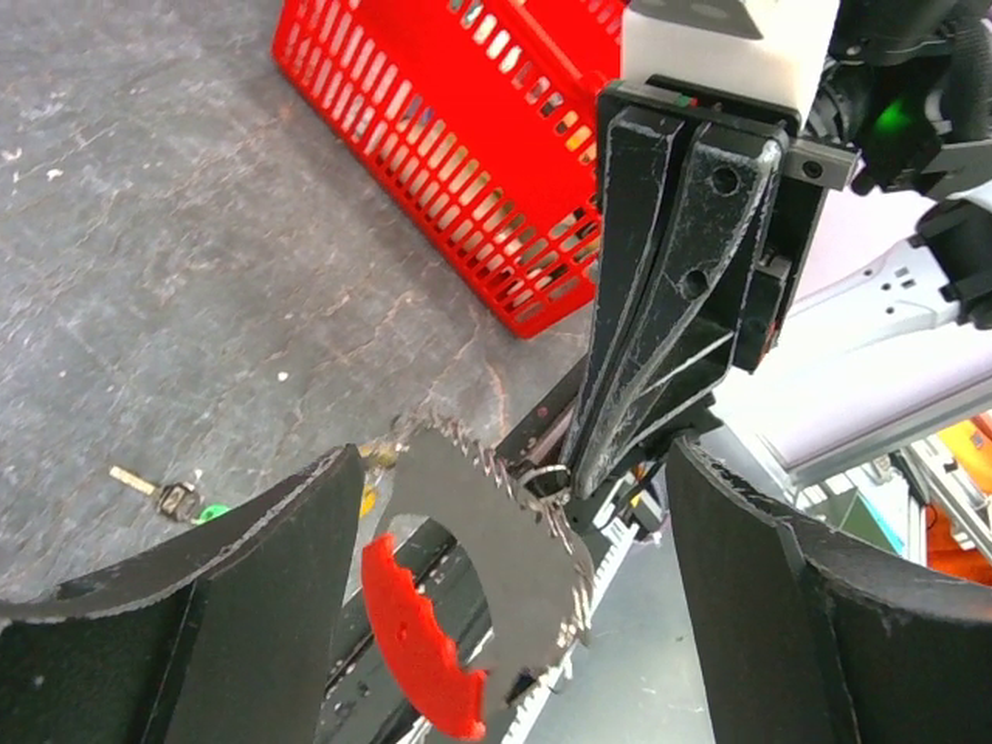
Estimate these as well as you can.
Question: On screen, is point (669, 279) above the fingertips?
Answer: Yes.

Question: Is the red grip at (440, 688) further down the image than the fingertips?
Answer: Yes.

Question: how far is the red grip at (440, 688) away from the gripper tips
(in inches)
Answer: About 4.6 in.

